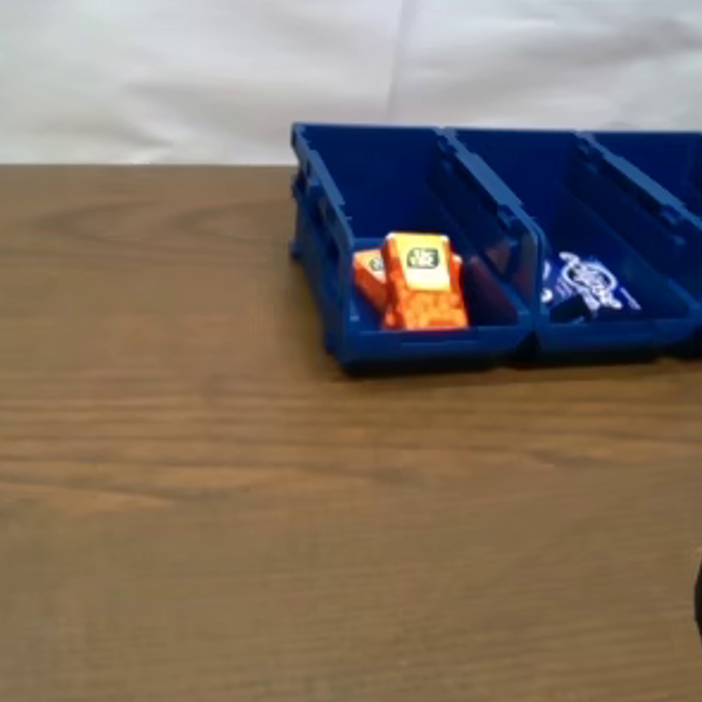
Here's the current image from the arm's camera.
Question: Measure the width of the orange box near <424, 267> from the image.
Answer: Just about 4 centimetres.

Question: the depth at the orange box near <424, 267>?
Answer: It's 41 centimetres away.

